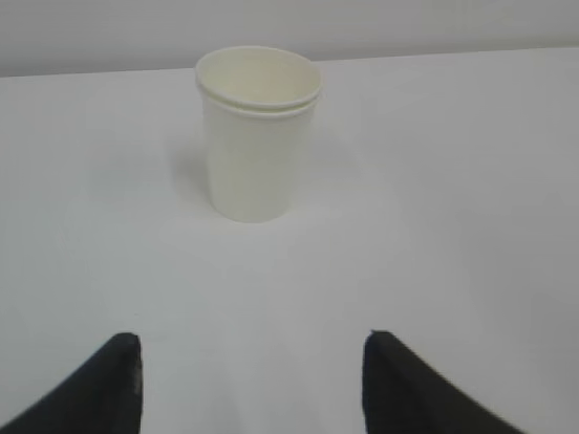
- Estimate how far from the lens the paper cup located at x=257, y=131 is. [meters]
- ~0.273 meters
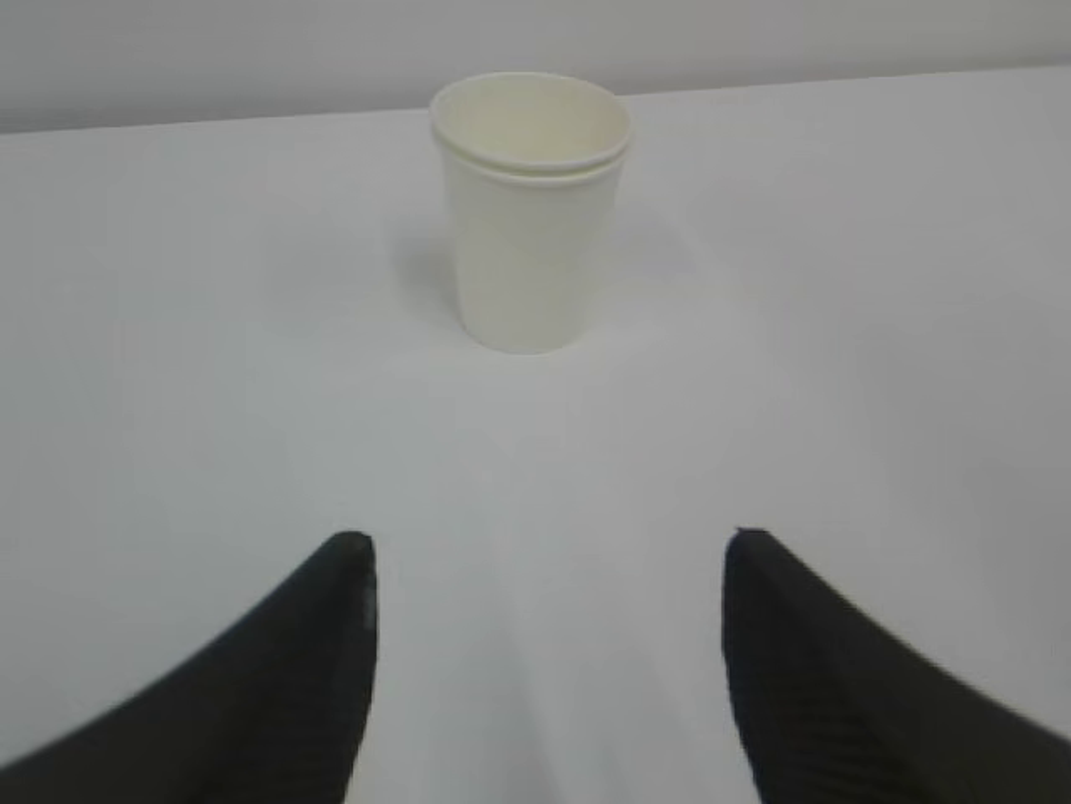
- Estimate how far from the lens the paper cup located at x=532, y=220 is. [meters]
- ~0.277 meters
